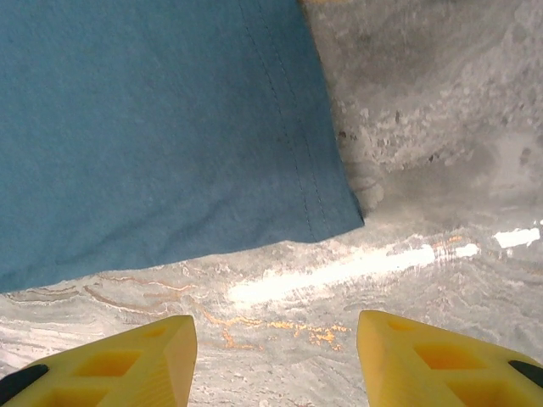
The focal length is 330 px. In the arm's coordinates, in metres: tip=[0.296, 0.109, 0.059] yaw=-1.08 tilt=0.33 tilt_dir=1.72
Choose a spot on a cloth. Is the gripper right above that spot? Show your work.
Cloth: at (166, 133)
Where the gripper would land: (310, 254)
Offset right in the picture ≈ -0.060 m
Offset up in the picture ≈ 0.048 m
Picture right, in the arm's axes = (cos(yaw), sin(yaw)) = (cos(-1.08), sin(-1.08)) = (0.471, -0.882)
Picture up, in the arm's axes = (-sin(yaw), cos(yaw)) = (0.882, 0.471)
Move = offset right × picture right + offset up × picture up = -0.060 × (0.471, -0.882) + 0.048 × (0.882, 0.471) = (0.014, 0.076) m
Goal = tip + move = (0.296, 0.109) + (0.014, 0.076) = (0.310, 0.185) m
Distance to move = √(0.014² + 0.076²) = 0.077 m
Lined up (within 0.02 m)? 0.077 ≥ 0.02, so no
